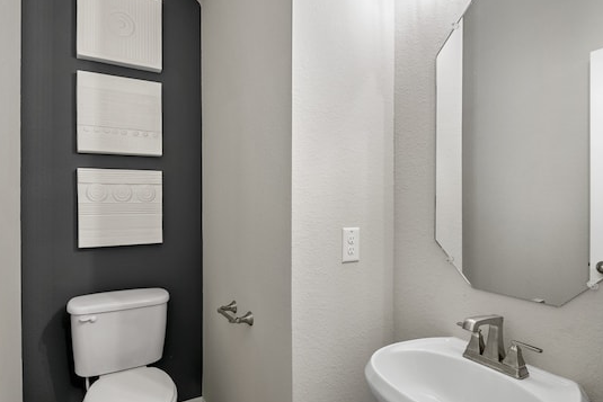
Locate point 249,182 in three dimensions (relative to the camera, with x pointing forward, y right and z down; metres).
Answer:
(1.45, -0.22, -0.08)

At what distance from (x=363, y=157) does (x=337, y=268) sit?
0.42 m

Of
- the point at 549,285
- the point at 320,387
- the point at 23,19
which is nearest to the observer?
the point at 549,285

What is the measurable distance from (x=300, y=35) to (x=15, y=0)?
1.32m

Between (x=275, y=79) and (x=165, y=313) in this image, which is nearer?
(x=275, y=79)

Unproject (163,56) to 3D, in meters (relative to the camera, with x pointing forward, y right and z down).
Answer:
(1.91, -0.77, -0.81)

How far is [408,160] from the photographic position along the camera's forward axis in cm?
134

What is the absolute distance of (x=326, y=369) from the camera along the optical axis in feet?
4.03

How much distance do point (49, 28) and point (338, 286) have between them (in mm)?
1808

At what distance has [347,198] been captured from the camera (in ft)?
4.18

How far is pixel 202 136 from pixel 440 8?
138cm

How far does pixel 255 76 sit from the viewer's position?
138 centimetres

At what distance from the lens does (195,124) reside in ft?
6.66

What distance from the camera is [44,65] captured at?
163cm

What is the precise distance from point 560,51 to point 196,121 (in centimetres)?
171

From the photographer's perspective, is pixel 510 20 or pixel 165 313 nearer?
pixel 510 20

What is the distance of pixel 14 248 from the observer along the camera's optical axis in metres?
1.49

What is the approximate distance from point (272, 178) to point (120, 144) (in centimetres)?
100

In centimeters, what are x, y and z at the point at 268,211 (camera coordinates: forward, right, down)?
(129, -12, 4)

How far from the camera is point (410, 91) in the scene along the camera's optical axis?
52.2 inches

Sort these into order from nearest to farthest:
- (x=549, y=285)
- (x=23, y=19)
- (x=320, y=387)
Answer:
(x=549, y=285) < (x=320, y=387) < (x=23, y=19)

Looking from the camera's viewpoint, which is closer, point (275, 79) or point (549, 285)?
point (549, 285)

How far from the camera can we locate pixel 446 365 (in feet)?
3.52
